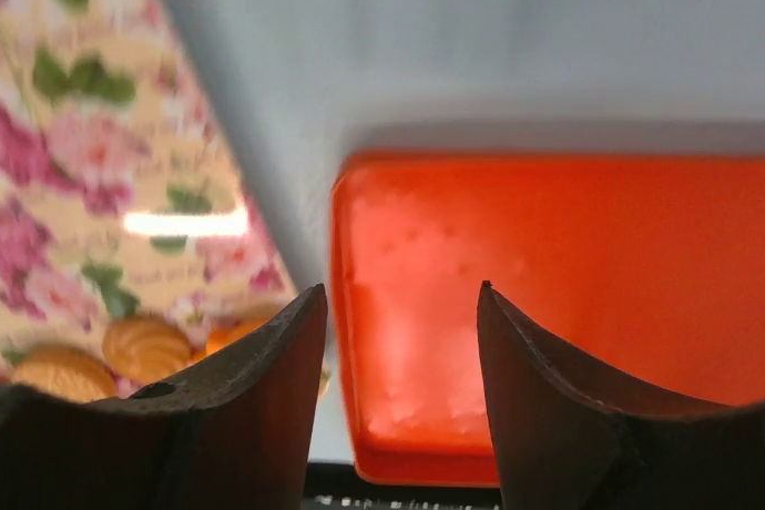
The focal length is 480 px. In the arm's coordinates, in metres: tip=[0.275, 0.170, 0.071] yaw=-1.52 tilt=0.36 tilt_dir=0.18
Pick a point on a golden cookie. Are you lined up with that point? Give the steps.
Golden cookie: pixel (58, 368)
Where the gripper would land: (408, 211)
Gap right in the image ≈ -0.172 m
Gap up in the image ≈ -0.083 m
Image right, in the arm's axes = (cos(yaw), sin(yaw)) = (cos(-1.52), sin(-1.52)) = (0.051, -0.999)
Image up, in the arm's axes = (-sin(yaw), cos(yaw)) = (0.999, 0.051)
Move = gap right × image right + gap up × image up = -0.172 × (0.051, -0.999) + (-0.083) × (0.999, 0.051) = (-0.092, 0.168) m
Goal = tip + move = (0.275, 0.170) + (-0.092, 0.168) = (0.183, 0.338) m
Length of the move = √((-0.092)² + 0.168²) = 0.192 m
Lined up (within 0.02 m)? 0.192 ≥ 0.02, so no
